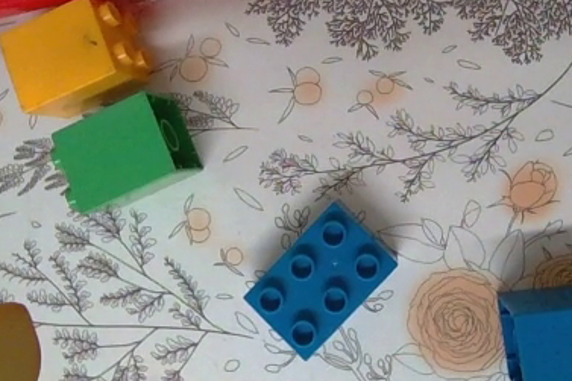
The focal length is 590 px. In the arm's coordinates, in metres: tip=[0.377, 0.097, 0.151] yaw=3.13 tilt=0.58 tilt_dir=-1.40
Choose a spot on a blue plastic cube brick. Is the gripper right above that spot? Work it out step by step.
Blue plastic cube brick: at (336, 264)
Spot straight below the gripper: (369, 249)
Offset right in the image ≈ -0.012 m
Offset up in the image ≈ -0.005 m
Image right, in the arm's axes = (cos(yaw), sin(yaw)) = (cos(3.13), sin(3.13)) = (-1.000, 0.012)
Image up, in the arm's axes = (-sin(yaw), cos(yaw)) = (-0.012, -1.000)
Move = offset right × image right + offset up × image up = -0.012 × (-1.000, 0.012) + (-0.005) × (-0.012, -1.000) = (0.012, 0.005) m
Goal = tip + move = (0.377, 0.097) + (0.012, 0.005) = (0.389, 0.102) m
Length of the move = √(0.012² + 0.005²) = 0.013 m
Lined up (within 0.02 m)? 0.013 < 0.02, so yes
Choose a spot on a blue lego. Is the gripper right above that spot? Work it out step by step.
Blue lego: at (565, 331)
Spot straight below the gripper: (369, 249)
Offset right in the image ≈ 0.062 m
Offset up in the image ≈ -0.025 m
Image right, in the arm's axes = (cos(yaw), sin(yaw)) = (cos(3.13), sin(3.13)) = (-1.000, 0.012)
Image up, in the arm's axes = (-sin(yaw), cos(yaw)) = (-0.012, -1.000)
Move = offset right × image right + offset up × image up = 0.062 × (-1.000, 0.012) + (-0.025) × (-0.012, -1.000) = (-0.062, 0.026) m
Goal = tip + move = (0.377, 0.097) + (-0.062, 0.026) = (0.315, 0.123) m
Length of the move = √((-0.062)² + 0.026²) = 0.067 m
Lined up (within 0.02 m)? 0.067 ≥ 0.02, so no
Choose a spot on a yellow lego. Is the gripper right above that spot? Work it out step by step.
Yellow lego: at (75, 58)
Spot straight below the gripper: (369, 249)
Offset right in the image ≈ -0.103 m
Offset up in the image ≈ 0.069 m
Image right, in the arm's axes = (cos(yaw), sin(yaw)) = (cos(3.13), sin(3.13)) = (-1.000, 0.012)
Image up, in the arm's axes = (-sin(yaw), cos(yaw)) = (-0.012, -1.000)
Move = offset right × image right + offset up × image up = -0.103 × (-1.000, 0.012) + 0.069 × (-0.012, -1.000) = (0.102, -0.070) m
Goal = tip + move = (0.377, 0.097) + (0.102, -0.070) = (0.479, 0.027) m
Length of the move = √(0.102² + (-0.070)²) = 0.124 m
Lined up (within 0.02 m)? 0.124 ≥ 0.02, so no
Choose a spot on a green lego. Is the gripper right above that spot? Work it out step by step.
Green lego: at (132, 149)
Spot straight below the gripper: (369, 249)
Offset right in the image ≈ -0.080 m
Offset up in the image ≈ 0.036 m
Image right, in the arm's axes = (cos(yaw), sin(yaw)) = (cos(3.13), sin(3.13)) = (-1.000, 0.012)
Image up, in the arm's axes = (-sin(yaw), cos(yaw)) = (-0.012, -1.000)
Move = offset right × image right + offset up × image up = -0.080 × (-1.000, 0.012) + 0.036 × (-0.012, -1.000) = (0.080, -0.037) m
Goal = tip + move = (0.377, 0.097) + (0.080, -0.037) = (0.457, 0.060) m
Length of the move = √(0.080² + (-0.037)²) = 0.088 m
Lined up (within 0.02 m)? 0.088 ≥ 0.02, so no
